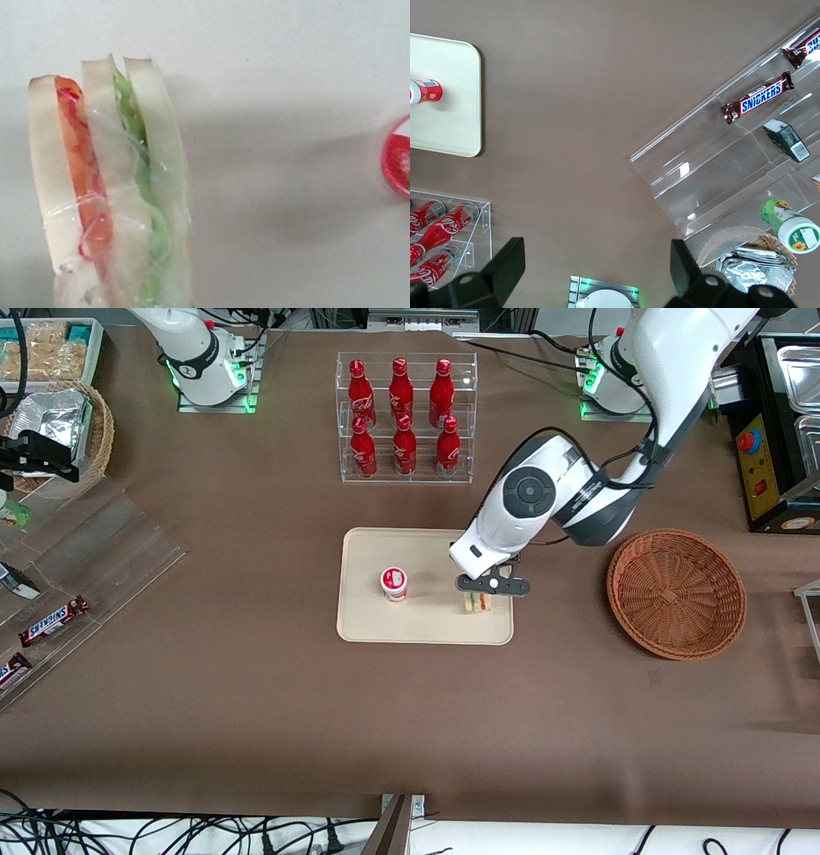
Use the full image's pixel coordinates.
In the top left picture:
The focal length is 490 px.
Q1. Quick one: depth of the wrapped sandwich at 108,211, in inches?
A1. 5.1 in

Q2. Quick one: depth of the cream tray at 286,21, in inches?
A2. 9.9 in

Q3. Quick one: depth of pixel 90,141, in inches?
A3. 5.6 in

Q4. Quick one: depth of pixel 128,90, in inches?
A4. 6.3 in

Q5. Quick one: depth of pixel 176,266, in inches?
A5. 5.1 in

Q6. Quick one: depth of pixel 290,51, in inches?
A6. 10.1 in

